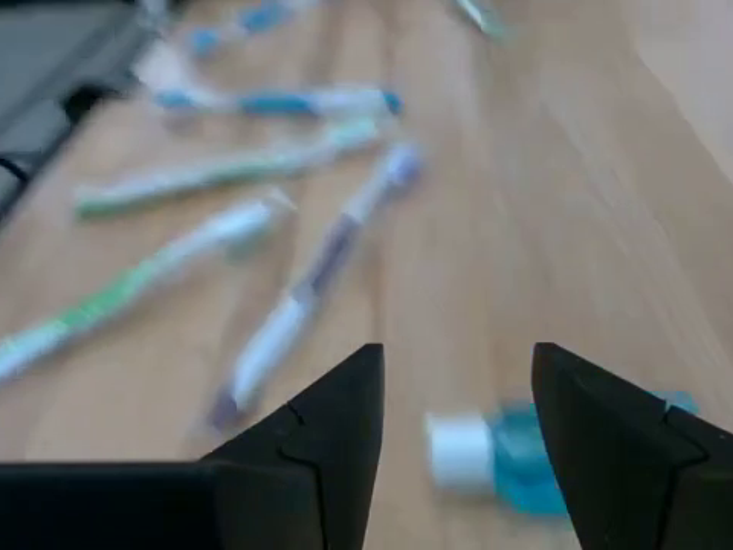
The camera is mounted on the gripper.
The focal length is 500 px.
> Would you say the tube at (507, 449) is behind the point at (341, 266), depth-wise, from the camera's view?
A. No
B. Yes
A
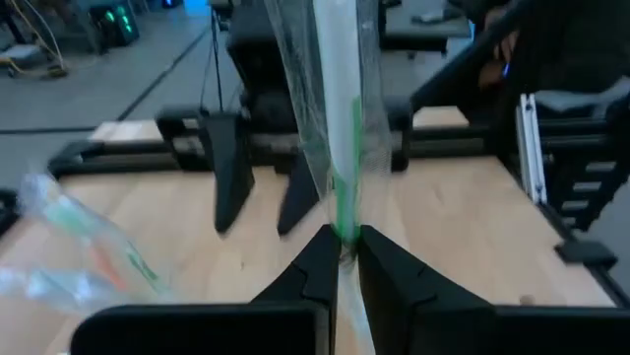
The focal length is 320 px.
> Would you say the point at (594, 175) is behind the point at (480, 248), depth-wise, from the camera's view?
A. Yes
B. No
A
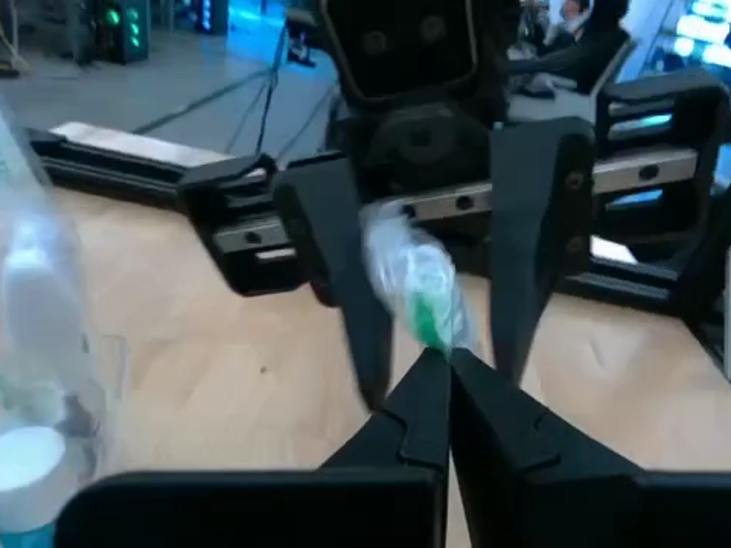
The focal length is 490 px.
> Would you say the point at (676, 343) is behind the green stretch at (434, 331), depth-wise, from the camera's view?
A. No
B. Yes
B
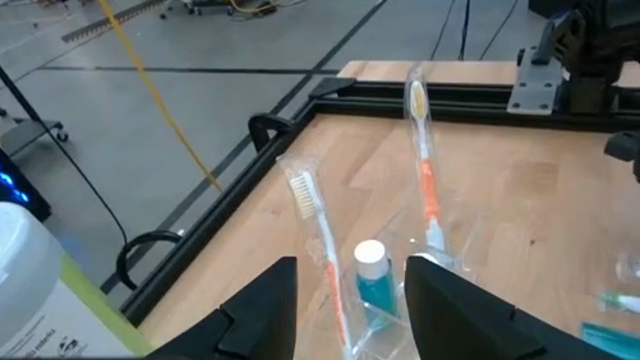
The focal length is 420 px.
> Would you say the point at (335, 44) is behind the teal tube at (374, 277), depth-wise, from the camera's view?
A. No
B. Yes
B
